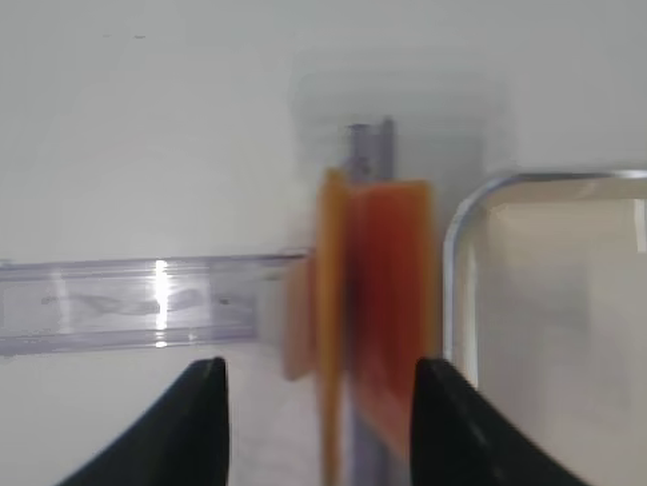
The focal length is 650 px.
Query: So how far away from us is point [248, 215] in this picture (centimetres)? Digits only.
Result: 25.8
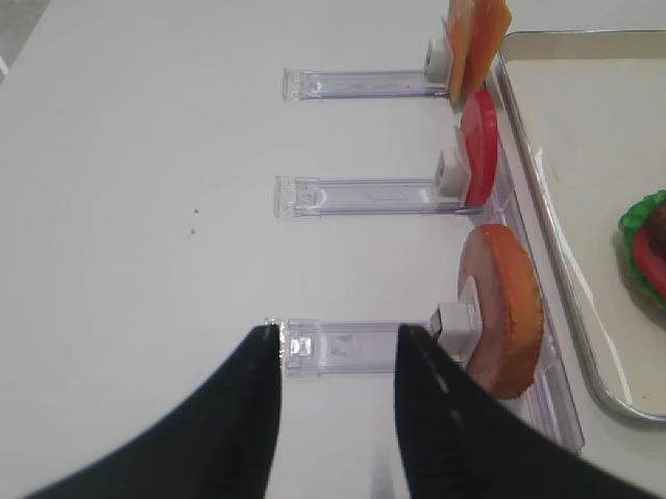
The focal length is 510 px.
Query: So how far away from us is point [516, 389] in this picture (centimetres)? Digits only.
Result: 25.9
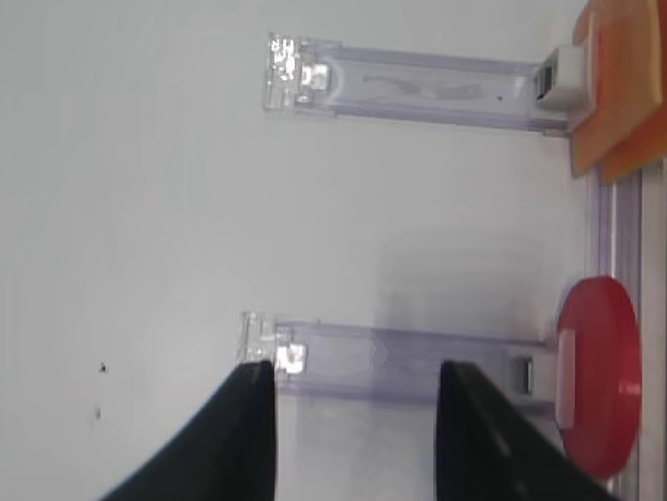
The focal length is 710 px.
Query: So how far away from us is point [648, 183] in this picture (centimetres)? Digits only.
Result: 35.2
